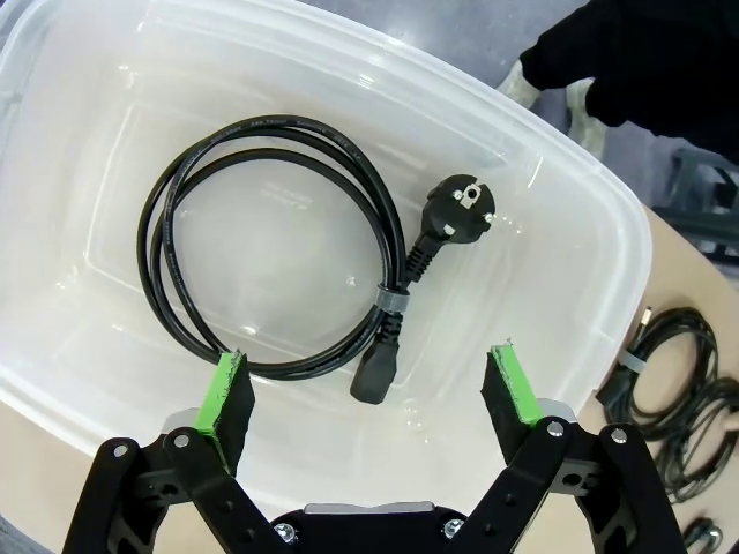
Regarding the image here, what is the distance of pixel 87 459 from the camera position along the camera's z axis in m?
0.294

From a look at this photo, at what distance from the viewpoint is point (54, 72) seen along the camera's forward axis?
16.3cm

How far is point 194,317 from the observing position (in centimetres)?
24.1

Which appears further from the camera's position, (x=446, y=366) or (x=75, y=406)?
(x=446, y=366)

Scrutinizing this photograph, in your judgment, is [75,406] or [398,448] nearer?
[75,406]

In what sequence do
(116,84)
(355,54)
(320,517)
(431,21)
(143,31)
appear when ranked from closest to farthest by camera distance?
(320,517) → (355,54) → (143,31) → (116,84) → (431,21)

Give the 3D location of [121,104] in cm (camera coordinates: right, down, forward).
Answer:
(-15.5, -11.2, 21.3)

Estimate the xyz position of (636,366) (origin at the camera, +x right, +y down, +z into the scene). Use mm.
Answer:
(218, 68, 288)

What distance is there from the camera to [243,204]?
0.239 m

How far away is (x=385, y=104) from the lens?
21.6cm

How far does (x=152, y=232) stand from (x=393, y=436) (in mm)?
203

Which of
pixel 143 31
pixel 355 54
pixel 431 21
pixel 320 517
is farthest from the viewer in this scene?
pixel 431 21

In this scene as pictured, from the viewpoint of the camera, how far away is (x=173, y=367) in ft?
0.805

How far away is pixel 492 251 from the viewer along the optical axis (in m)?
0.253

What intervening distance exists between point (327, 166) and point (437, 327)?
0.401ft

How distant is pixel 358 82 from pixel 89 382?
223 mm

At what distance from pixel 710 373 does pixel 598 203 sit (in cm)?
31.4

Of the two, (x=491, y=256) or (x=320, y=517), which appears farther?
(x=491, y=256)

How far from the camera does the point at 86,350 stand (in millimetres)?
212

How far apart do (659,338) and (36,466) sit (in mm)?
590

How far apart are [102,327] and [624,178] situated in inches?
56.35

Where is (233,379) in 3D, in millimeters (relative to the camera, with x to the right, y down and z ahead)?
(-42, 30, 123)

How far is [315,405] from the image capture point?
0.889ft
